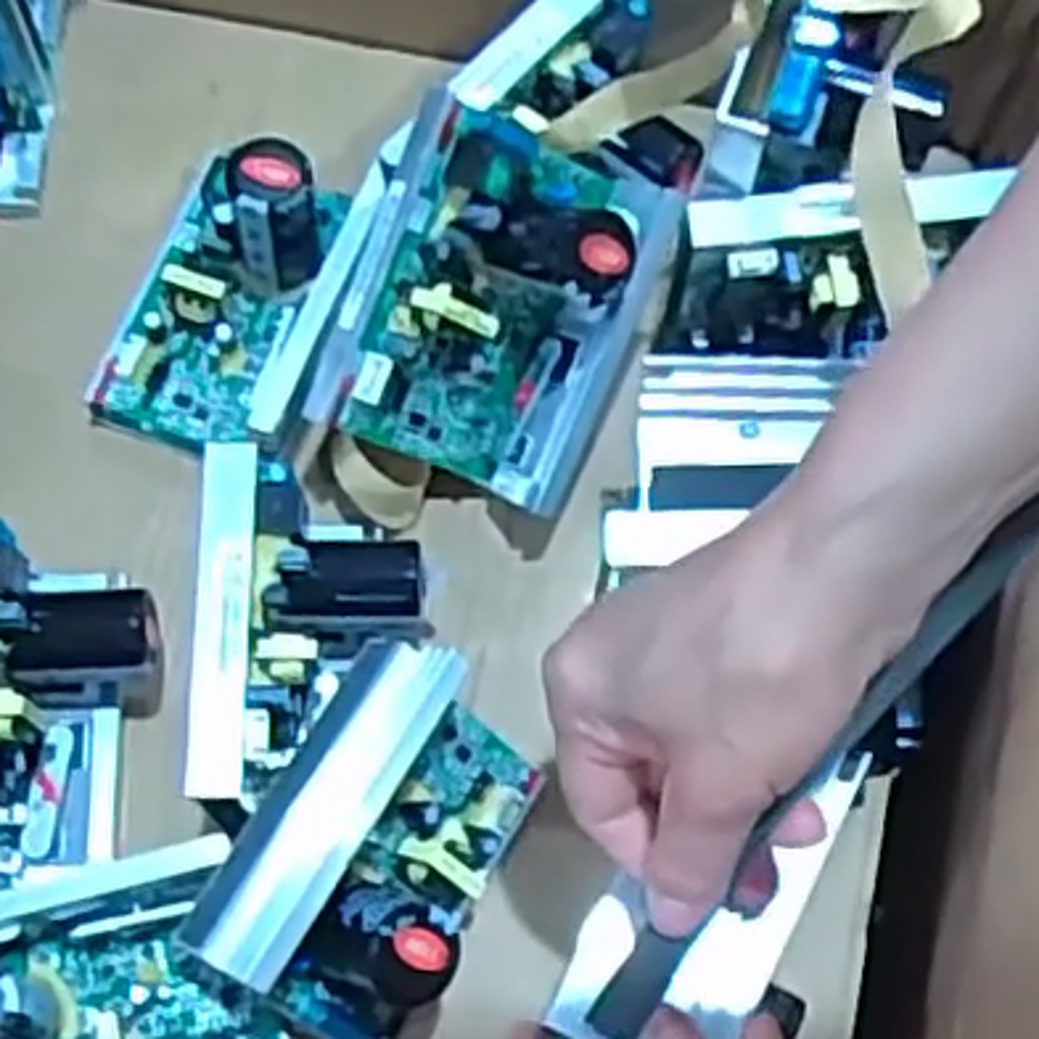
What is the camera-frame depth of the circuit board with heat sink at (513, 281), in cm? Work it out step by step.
Edges: (560, 153), (430, 477)
Real span across the view: about 11.5 cm
Span in the image = sqrt((560 - 430)^2 + (477 - 153)^2) = 349 px
Focal length: about 1530 px
Depth = focal length * real span / span in the image = 1530 * 11.5 / 349 = 50.4 cm
